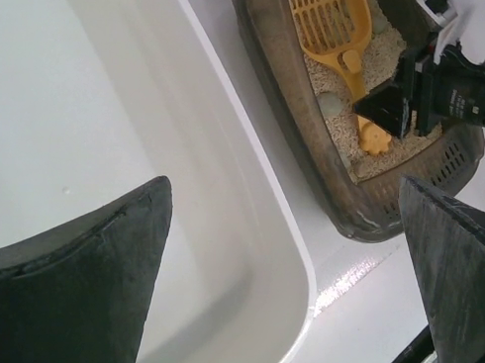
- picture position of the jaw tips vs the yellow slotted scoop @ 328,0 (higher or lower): lower
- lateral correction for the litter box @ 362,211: right
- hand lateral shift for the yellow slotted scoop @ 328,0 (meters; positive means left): -0.054
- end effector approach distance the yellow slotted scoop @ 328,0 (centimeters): 37.4
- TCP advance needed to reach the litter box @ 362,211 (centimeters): 11.9
